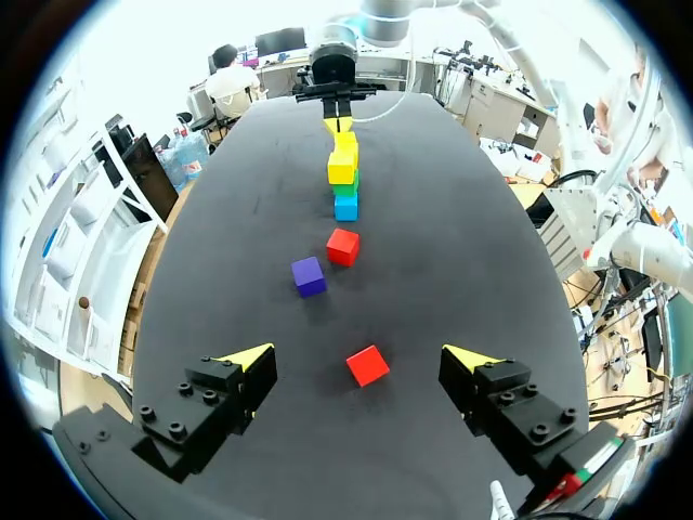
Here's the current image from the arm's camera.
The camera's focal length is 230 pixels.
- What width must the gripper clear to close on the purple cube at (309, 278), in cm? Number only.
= 3
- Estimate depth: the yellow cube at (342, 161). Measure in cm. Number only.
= 25
